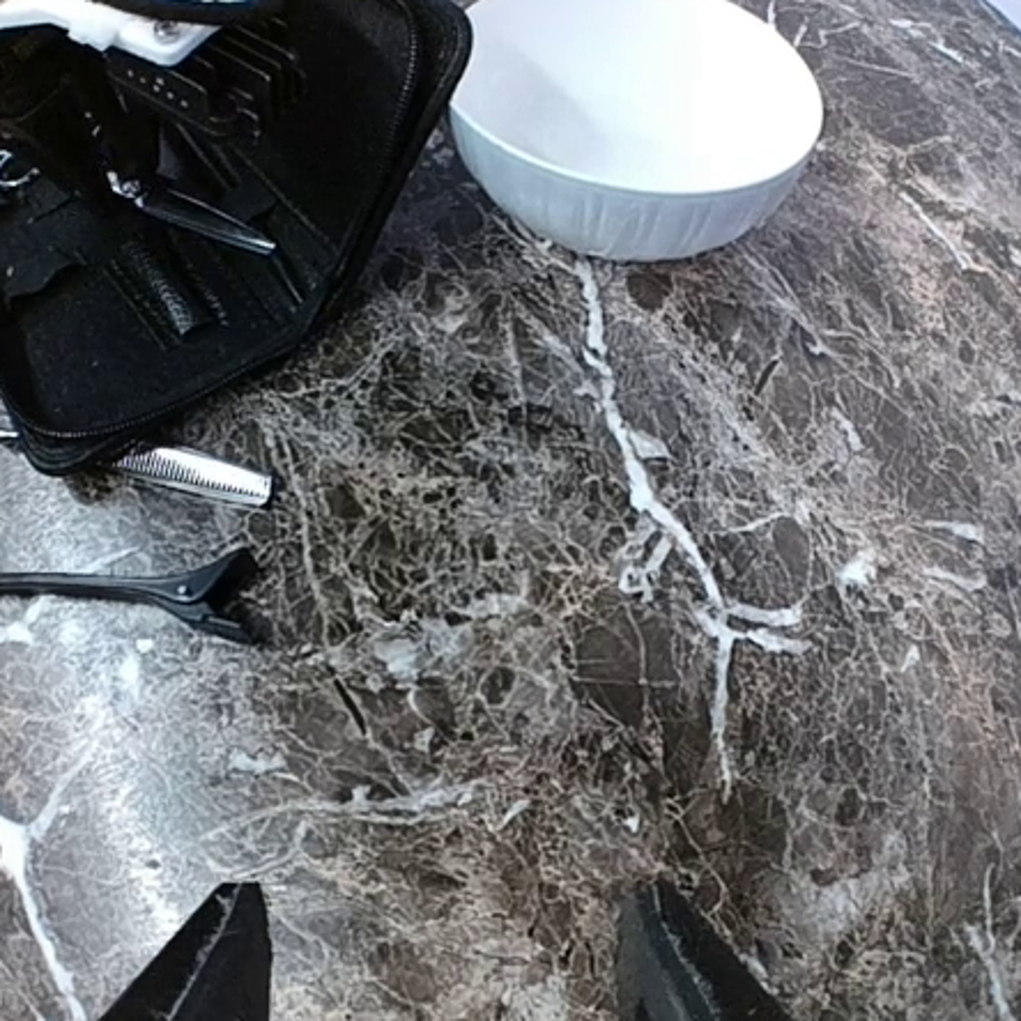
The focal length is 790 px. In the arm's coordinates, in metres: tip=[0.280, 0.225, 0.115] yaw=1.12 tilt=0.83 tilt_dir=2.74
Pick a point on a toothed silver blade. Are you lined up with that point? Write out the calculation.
Toothed silver blade: pixel (169, 465)
Going straight down, the gripper lands at: (466, 875)
Error right in the image ≈ -0.093 m
Error up in the image ≈ 0.121 m
Image right, in the arm's axes = (cos(yaw), sin(yaw)) = (cos(1.12), sin(1.12)) = (0.436, 0.900)
Image up, in the arm's axes = (-sin(yaw), cos(yaw)) = (-0.900, 0.436)
Move = error right × image right + error up × image up = -0.093 × (0.436, 0.900) + 0.121 × (-0.900, 0.436) = (-0.149, -0.031) m
Goal = tip + move = (0.280, 0.225) + (-0.149, -0.031) = (0.131, 0.194) m
Length of the move = √((-0.149)² + (-0.031)²) = 0.152 m
Lined up (within 0.02 m)? 0.152 ≥ 0.02, so no
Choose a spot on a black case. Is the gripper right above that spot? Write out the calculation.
Black case: pixel (111, 320)
Going straight down, the gripper lands at: (466, 875)
Error right in the image ≈ -0.120 m
Error up in the image ≈ 0.173 m
Image right, in the arm's axes = (cos(yaw), sin(yaw)) = (cos(1.12), sin(1.12)) = (0.436, 0.900)
Image up, in the arm's axes = (-sin(yaw), cos(yaw)) = (-0.900, 0.436)
Move = error right × image right + error up × image up = -0.120 × (0.436, 0.900) + 0.173 × (-0.900, 0.436) = (-0.208, -0.033) m
Goal = tip + move = (0.280, 0.225) + (-0.208, -0.033) = (0.072, 0.192) m
Length of the move = √((-0.208)² + (-0.033)²) = 0.211 m
Lined up (within 0.02 m)? 0.211 ≥ 0.02, so no
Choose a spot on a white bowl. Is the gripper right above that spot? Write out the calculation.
White bowl: pixel (633, 113)
Going straight down, the gripper lands at: (466, 875)
Error right in the image ≈ 0.055 m
Error up in the image ≈ 0.205 m
Image right, in the arm's axes = (cos(yaw), sin(yaw)) = (cos(1.12), sin(1.12)) = (0.436, 0.900)
Image up, in the arm's axes = (-sin(yaw), cos(yaw)) = (-0.900, 0.436)
Move = error right × image right + error up × image up = 0.055 × (0.436, 0.900) + 0.205 × (-0.900, 0.436) = (-0.161, 0.139) m
Goal = tip + move = (0.280, 0.225) + (-0.161, 0.139) = (0.119, 0.364) m
Length of the move = √((-0.161)² + 0.139²) = 0.213 m
Lined up (within 0.02 m)? 0.213 ≥ 0.02, so no
